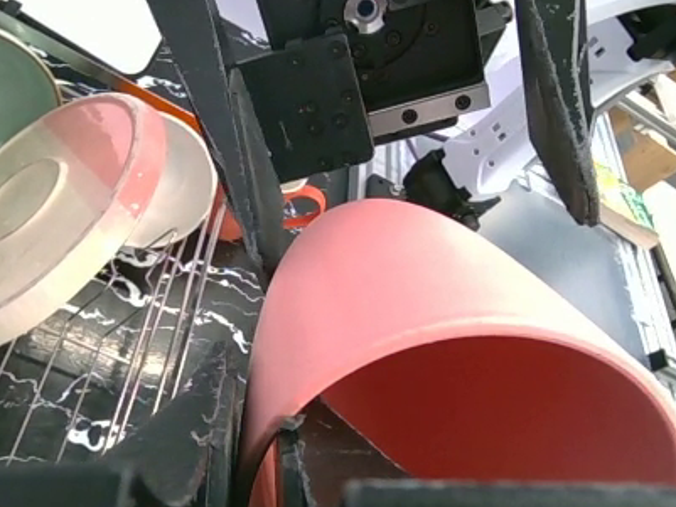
The camera sees the spot at [653, 29] at a depth of 496 millimetres.
In the depth comparison of the spot at [36, 228] and the spot at [198, 388], the closer one is the spot at [198, 388].
The spot at [388, 255] sits 134 millimetres from the camera.
Checking the spot at [476, 438] against the spot at [203, 243], the one with less depth is the spot at [476, 438].
From the lens, the spot at [584, 54] is about 196 millimetres away.
